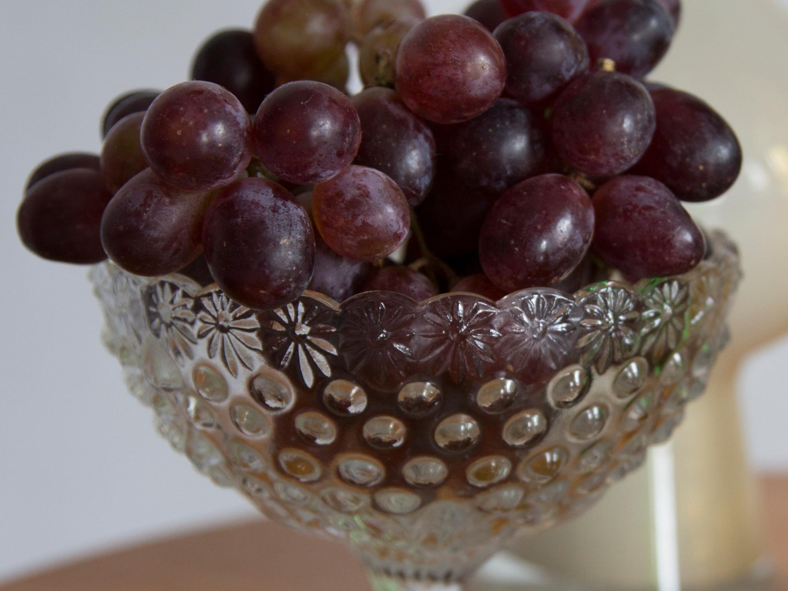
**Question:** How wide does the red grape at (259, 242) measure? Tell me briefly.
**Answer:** Around 22 mm, I'd say.

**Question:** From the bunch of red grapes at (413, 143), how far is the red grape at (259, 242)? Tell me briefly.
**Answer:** About 42 mm, straight-line.

